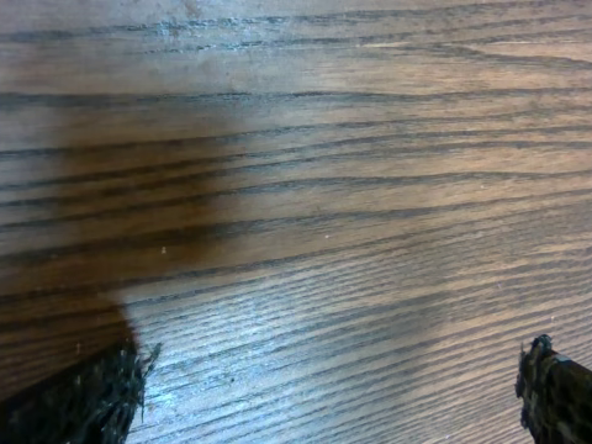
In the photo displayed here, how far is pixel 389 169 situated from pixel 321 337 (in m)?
0.052

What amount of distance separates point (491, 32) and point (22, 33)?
0.372 feet

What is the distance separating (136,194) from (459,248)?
94mm

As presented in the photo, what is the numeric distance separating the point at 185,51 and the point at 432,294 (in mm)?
97

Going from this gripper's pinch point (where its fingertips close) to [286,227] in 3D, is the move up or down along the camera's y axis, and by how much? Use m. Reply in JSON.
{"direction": "up", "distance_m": 0.033}

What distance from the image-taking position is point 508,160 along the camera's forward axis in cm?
12.1

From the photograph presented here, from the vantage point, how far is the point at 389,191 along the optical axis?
11.2 cm

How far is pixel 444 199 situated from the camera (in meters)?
0.118

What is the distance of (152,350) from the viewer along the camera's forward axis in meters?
0.103

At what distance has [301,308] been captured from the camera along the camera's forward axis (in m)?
0.112

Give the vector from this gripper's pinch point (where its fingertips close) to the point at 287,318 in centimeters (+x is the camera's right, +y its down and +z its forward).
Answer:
(-1.1, -0.7, 1.7)

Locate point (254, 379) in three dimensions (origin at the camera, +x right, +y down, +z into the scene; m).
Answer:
(-0.011, 0.044, 0.113)

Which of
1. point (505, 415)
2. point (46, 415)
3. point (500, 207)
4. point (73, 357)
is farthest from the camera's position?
point (505, 415)

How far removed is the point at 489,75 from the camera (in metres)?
0.113

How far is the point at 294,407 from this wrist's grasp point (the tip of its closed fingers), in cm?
3.3

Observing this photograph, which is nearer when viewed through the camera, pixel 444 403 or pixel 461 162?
pixel 461 162

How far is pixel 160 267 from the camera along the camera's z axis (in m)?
0.099

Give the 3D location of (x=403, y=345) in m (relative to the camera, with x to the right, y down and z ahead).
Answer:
(0.035, 0.040, 0.126)

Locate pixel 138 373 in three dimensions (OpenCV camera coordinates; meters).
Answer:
(-0.037, 0.036, 0.100)

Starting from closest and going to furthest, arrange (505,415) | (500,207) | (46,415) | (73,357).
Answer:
(46,415), (73,357), (500,207), (505,415)

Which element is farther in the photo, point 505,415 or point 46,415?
point 505,415

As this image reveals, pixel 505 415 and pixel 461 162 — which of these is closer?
pixel 461 162

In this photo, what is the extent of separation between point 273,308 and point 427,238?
1.99 inches

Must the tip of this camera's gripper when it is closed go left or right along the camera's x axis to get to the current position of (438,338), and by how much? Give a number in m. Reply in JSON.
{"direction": "right", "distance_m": 0.039}

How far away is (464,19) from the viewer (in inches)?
4.19

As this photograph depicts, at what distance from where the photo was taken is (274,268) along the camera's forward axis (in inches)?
4.21

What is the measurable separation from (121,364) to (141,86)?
0.061 meters
